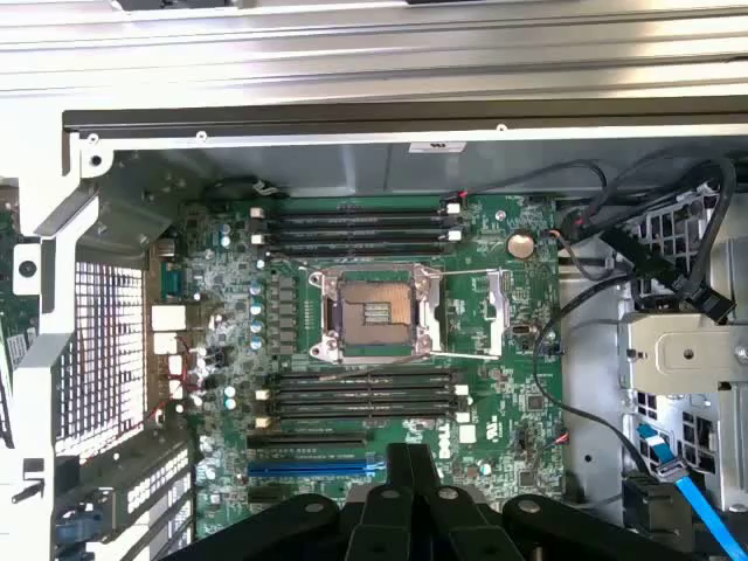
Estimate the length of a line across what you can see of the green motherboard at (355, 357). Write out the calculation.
Physical span ≈ 26.6 cm
Endpoints: (189, 371), (534, 342)
Span in the image = √((534 - 189)² + (371 - 342)²) = 346 px
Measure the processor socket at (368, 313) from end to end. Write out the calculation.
Physical span ≈ 8.6 cm
Endpoints: (322, 314), (434, 313)
Span in the image = √((434 - 322)² + (314 - 313)²) = 112 px
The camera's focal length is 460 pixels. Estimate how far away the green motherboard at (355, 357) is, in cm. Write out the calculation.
Distance = focal length × physical span / span in the image = 460 × 26.6 / 346 = 35.4 cm
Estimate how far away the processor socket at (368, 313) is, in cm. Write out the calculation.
Distance = focal length × physical span / span in the image = 460 × 8.6 / 112 = 35.3 cm
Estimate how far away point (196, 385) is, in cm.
35.3
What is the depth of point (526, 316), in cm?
35.6
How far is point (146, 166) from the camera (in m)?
0.255
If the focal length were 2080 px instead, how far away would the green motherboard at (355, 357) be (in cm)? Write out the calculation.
Distance = focal length × physical span / span in the image = 2080 × 26.6 / 346 = 159.9 cm
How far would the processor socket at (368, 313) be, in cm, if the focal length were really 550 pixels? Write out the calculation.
Distance = focal length × physical span / span in the image = 550 × 8.6 / 112 = 42.2 cm
